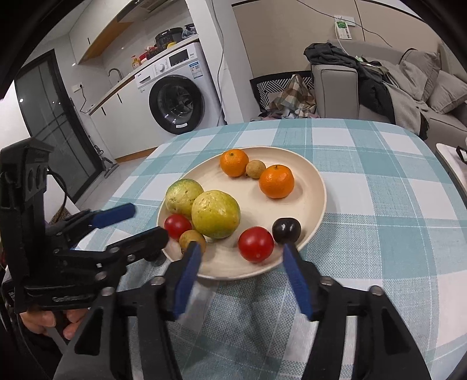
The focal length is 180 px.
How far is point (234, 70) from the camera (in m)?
0.947
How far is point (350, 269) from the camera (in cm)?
13.0
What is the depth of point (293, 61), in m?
1.078
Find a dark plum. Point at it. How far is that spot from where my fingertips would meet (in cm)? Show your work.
Where the fingertips would meet: at (243, 252), depth ≈ 12.9 cm
Dark plum: at (286, 230), depth ≈ 14.9 cm
Forward = object depth - fingertip depth = 14.9 - 12.9 = 2.0 cm
Right of the fingertips ≈ 3.7 cm
Down from the fingertips ≈ -1.3 cm
Straight-line distance = sqrt(forward^2 + right^2 + down^2) = sqrt(2.0^2 + 3.7^2 + (-1.3)^2) = 4.4 cm
